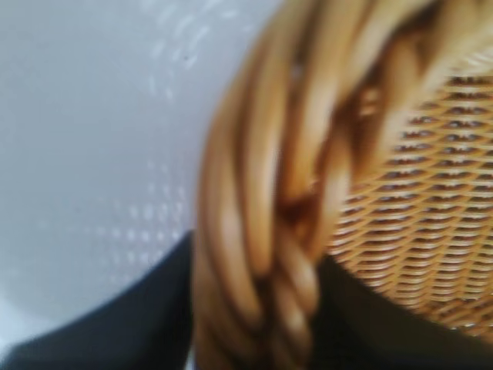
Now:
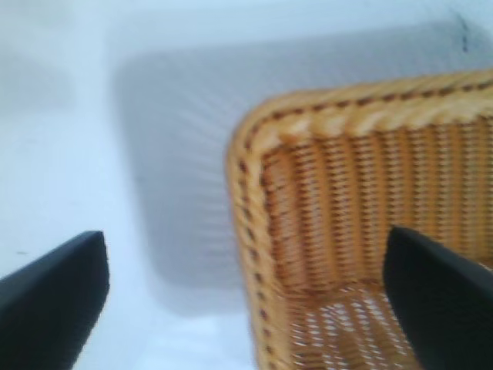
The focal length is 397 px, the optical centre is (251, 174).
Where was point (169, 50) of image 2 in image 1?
out of view
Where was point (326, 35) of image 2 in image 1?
out of view
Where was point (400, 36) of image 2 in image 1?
out of view
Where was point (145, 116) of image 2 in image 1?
out of view
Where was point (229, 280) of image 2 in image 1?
hidden
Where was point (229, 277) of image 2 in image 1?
hidden
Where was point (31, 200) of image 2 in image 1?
out of view
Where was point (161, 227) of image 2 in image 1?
out of view
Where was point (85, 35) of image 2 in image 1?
out of view
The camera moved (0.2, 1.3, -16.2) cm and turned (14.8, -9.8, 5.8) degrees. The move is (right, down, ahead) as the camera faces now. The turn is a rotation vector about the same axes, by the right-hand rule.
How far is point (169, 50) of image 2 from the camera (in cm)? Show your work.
In image 1: out of view, so can't triangulate
Depth by eye ≈ 26.4 cm
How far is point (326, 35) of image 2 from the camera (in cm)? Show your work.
In image 1: out of view, so can't triangulate
Depth by eye ≈ 27.8 cm
